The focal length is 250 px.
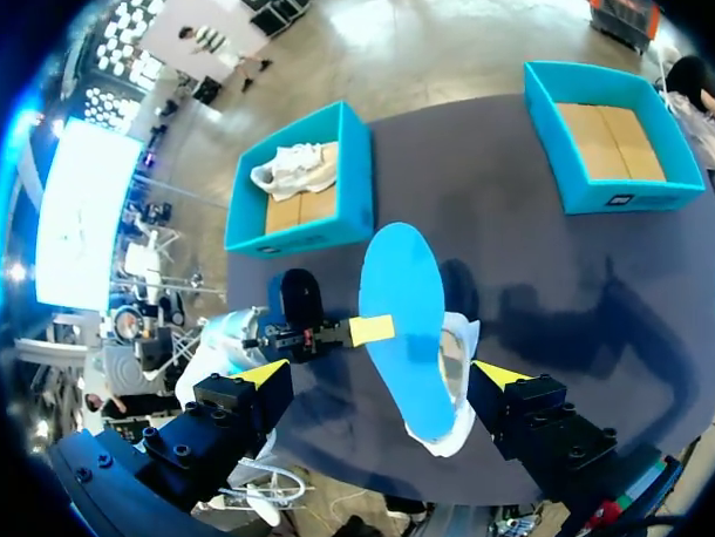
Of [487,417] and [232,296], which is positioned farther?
[232,296]

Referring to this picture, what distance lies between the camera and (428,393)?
221mm

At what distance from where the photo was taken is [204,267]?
243.2cm

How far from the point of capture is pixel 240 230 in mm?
631

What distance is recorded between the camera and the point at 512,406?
6.2cm

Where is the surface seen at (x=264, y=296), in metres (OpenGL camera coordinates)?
(-0.275, -0.079, -0.689)

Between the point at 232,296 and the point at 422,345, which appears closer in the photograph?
the point at 422,345

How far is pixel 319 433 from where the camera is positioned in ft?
1.79

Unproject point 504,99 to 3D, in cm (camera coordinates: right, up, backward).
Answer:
(34.2, 41.9, -41.4)

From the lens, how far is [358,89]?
1.67 m

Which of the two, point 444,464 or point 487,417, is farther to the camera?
point 444,464

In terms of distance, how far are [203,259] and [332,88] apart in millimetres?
2265

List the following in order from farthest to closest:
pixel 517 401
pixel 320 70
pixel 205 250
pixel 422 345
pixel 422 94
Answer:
pixel 205 250 > pixel 320 70 > pixel 422 94 > pixel 422 345 > pixel 517 401

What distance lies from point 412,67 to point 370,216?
1.80 m

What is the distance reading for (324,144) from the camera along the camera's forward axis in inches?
21.52

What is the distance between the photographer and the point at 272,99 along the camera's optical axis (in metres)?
2.32

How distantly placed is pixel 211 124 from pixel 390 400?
4.71 meters

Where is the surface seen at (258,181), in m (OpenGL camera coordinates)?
(-0.271, 0.235, -0.603)

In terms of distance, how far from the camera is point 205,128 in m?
3.33

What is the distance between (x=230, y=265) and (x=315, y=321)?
65.7cm

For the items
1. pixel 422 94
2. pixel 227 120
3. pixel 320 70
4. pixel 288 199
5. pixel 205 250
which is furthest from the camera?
pixel 227 120

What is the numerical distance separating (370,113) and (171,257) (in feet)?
11.78

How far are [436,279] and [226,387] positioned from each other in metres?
0.19
